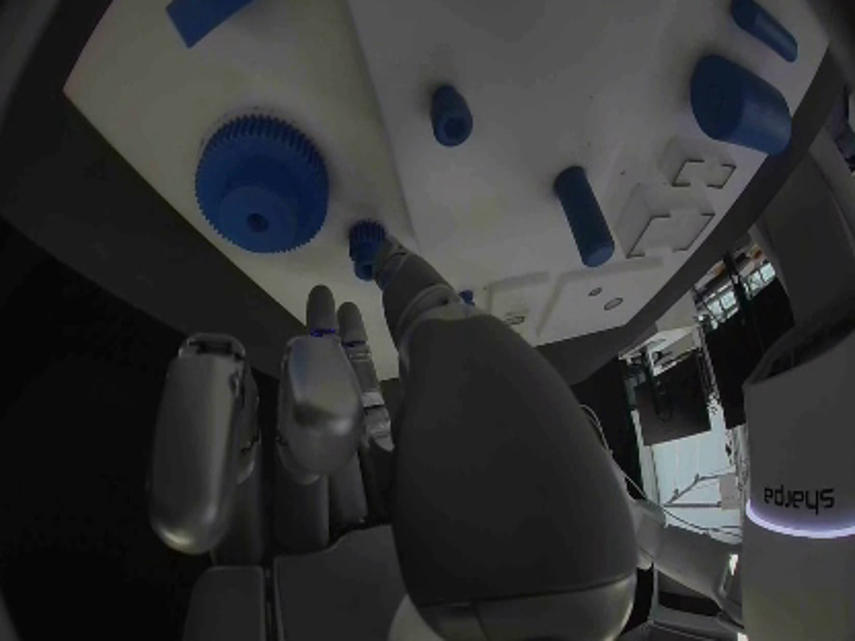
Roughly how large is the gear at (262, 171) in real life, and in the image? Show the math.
True span: about 5.2 cm
Opposite edges: (262, 116), (262, 253)
Span in pixels = 253 - 116 = 137 px
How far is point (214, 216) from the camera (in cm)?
10.1
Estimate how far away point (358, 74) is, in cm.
7.9
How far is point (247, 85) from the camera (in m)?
0.071
